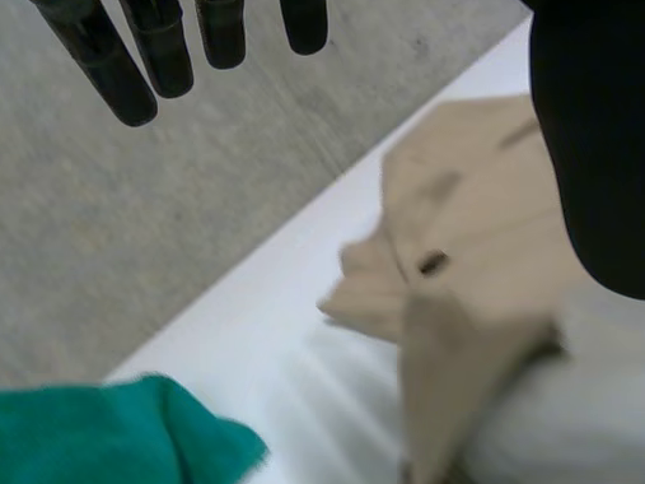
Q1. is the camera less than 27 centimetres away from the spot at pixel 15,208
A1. nope

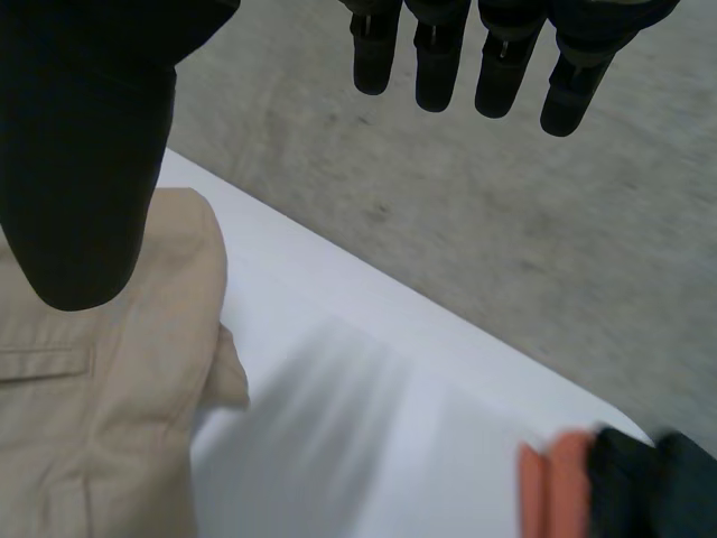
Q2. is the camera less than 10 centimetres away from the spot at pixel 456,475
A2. nope

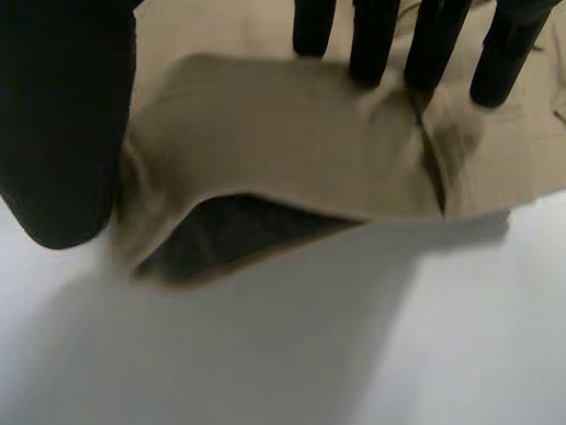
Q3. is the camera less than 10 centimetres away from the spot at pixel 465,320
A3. nope

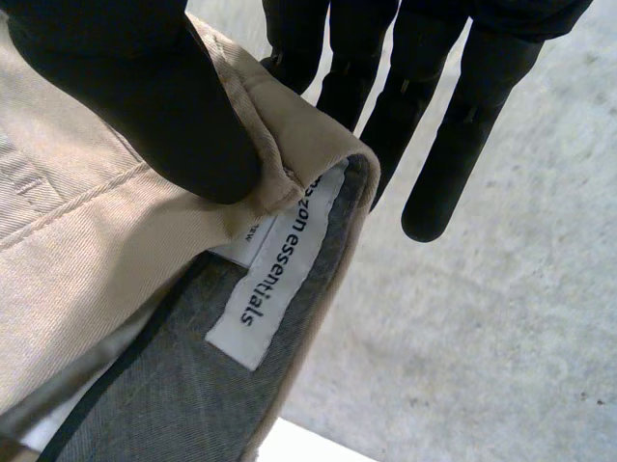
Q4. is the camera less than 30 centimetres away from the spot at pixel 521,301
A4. nope

